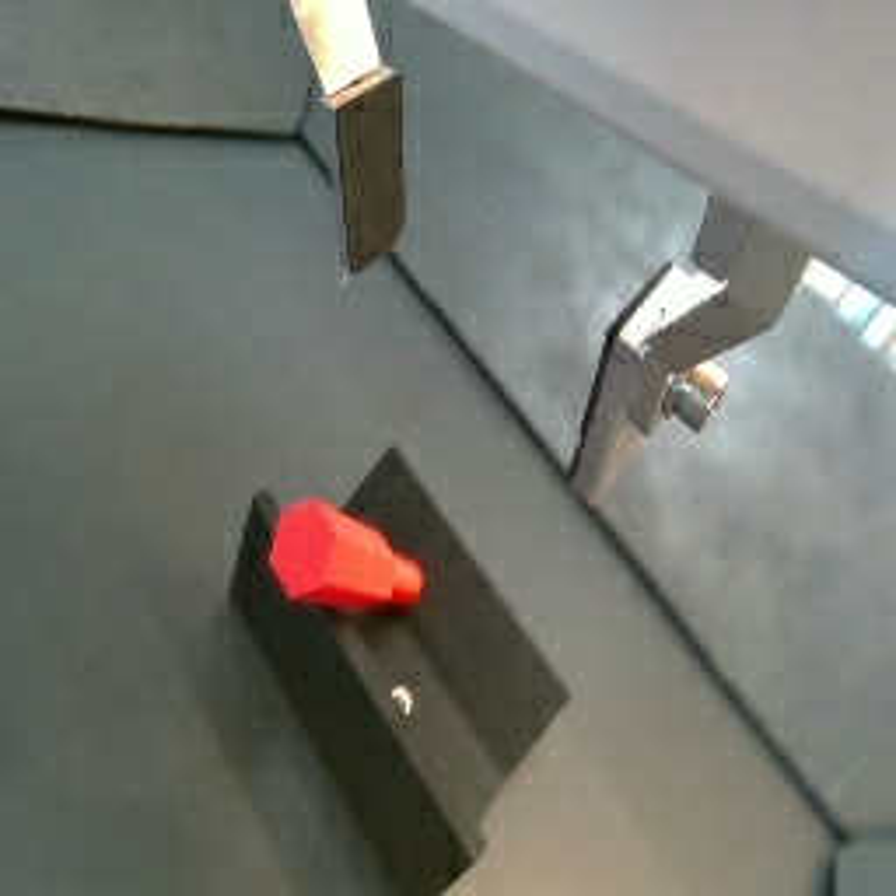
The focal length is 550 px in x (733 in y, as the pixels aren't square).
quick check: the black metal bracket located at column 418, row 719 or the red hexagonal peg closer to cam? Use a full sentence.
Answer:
Comparing the black metal bracket located at column 418, row 719 and the red hexagonal peg, the smaller distance from the camera belongs to the red hexagonal peg.
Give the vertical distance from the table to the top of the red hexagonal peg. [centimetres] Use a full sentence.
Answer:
The top of the red hexagonal peg is 8 cm above the table.
